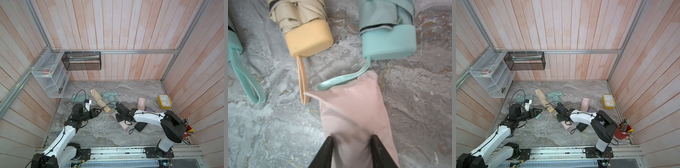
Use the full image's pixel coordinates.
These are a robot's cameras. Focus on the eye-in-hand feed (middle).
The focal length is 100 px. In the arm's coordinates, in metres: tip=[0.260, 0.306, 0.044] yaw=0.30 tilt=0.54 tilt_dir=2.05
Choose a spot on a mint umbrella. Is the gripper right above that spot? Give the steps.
Mint umbrella: pixel (386, 27)
Where the gripper would land: (354, 141)
Gap right in the picture ≈ 0.030 m
Gap up in the picture ≈ 0.102 m
Picture right, in the arm's axes = (cos(yaw), sin(yaw)) = (cos(0.30), sin(0.30)) = (0.955, 0.296)
Picture up, in the arm's axes = (-sin(yaw), cos(yaw)) = (-0.296, 0.955)
Move = gap right × picture right + gap up × picture up = 0.030 × (0.955, 0.296) + 0.102 × (-0.296, 0.955) = (-0.002, 0.106) m
New position = tip + move = (0.260, 0.306) + (-0.002, 0.106) = (0.258, 0.412) m
Distance to move = √((-0.002)² + 0.106²) = 0.106 m
Lined up (within 0.02 m)? 0.106 ≥ 0.02, so no
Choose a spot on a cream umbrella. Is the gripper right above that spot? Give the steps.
Cream umbrella: pixel (302, 19)
Where the gripper would land: (354, 141)
Gap right in the picture ≈ -0.060 m
Gap up in the picture ≈ 0.119 m
Picture right, in the arm's axes = (cos(yaw), sin(yaw)) = (cos(0.30), sin(0.30)) = (0.955, 0.296)
Picture up, in the arm's axes = (-sin(yaw), cos(yaw)) = (-0.296, 0.955)
Move = gap right × picture right + gap up × picture up = -0.060 × (0.955, 0.296) + 0.119 × (-0.296, 0.955) = (-0.093, 0.096) m
New position = tip + move = (0.260, 0.306) + (-0.093, 0.096) = (0.167, 0.402) m
Distance to move = √((-0.093)² + 0.096²) = 0.134 m
Lined up (within 0.02 m)? 0.134 ≥ 0.02, so no
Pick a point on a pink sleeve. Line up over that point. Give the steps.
Pink sleeve: pixel (351, 107)
Where the gripper would land: (354, 141)
Gap right in the picture ≈ -0.002 m
Gap up in the picture ≈ 0.030 m
Picture right, in the arm's axes = (cos(yaw), sin(yaw)) = (cos(0.30), sin(0.30)) = (0.955, 0.296)
Picture up, in the arm's axes = (-sin(yaw), cos(yaw)) = (-0.296, 0.955)
Move = gap right × picture right + gap up × picture up = -0.002 × (0.955, 0.296) + 0.030 × (-0.296, 0.955) = (-0.011, 0.028) m
New position = tip + move = (0.260, 0.306) + (-0.011, 0.028) = (0.249, 0.334) m
Distance to move = √((-0.011)² + 0.028²) = 0.030 m
Already lined up (within 0.02 m)? 0.030 ≥ 0.02, so no
